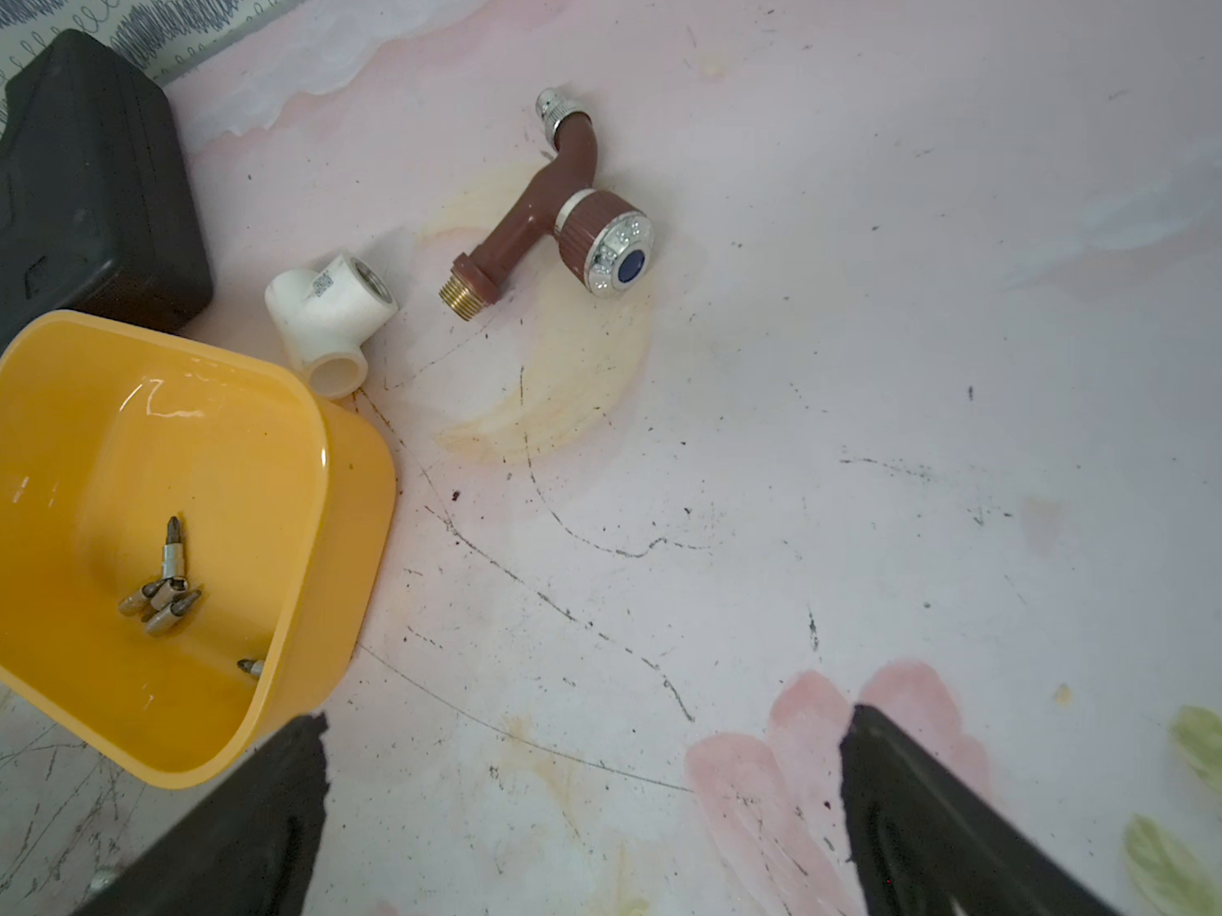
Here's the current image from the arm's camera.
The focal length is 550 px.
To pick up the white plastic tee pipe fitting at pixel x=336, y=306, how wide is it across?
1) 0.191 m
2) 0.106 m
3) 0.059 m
3

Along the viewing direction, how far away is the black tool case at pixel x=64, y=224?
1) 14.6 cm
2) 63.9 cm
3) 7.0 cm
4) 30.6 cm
4

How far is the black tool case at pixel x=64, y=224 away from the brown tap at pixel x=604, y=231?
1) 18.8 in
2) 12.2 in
2

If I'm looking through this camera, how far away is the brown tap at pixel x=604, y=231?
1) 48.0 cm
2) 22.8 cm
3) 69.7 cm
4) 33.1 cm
2

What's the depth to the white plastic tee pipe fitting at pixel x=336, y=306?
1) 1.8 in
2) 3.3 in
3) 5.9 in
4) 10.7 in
4

